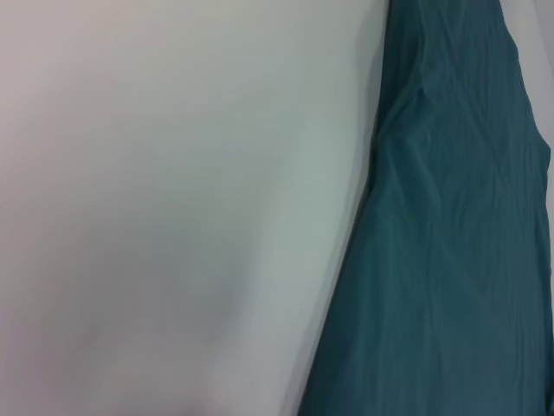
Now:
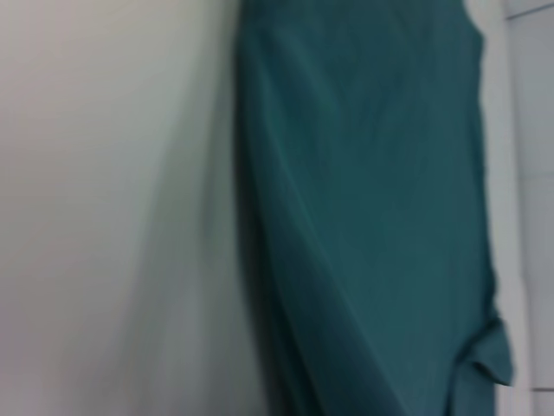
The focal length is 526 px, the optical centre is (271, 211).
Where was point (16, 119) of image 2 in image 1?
[270, 186]
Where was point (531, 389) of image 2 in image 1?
out of view
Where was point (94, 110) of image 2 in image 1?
[304, 184]
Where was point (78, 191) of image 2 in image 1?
[293, 237]
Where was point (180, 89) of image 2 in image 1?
[347, 175]
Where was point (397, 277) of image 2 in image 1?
[477, 353]
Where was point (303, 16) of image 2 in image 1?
[423, 126]
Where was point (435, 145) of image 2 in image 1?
[511, 241]
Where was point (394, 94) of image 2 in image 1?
[480, 193]
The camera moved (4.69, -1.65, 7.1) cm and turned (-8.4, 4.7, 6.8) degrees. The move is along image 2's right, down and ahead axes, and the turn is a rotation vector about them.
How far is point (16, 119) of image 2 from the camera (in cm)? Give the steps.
Match in image 1: (270, 186)
Lens distortion: small
Corrected for the turn = (270, 186) rotated by (8.4, -4.7, -6.8) degrees = (219, 110)
Parallax in x = 219 - 16 = 203 px
Pixels from centre = 219 - 271 = -52 px
Depth = (focal length * move right - pixels from centre * move ahead) / parallax = (526 * 4.69 - (-52) * 7.1) / 203 = (2466.94 - (-369.2)) / 203 = 2836.14 / 203 = 14.0 cm
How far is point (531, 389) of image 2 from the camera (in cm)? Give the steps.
Match in image 1: out of view, so can't triangulate
Depth by eye: about 82.0 cm
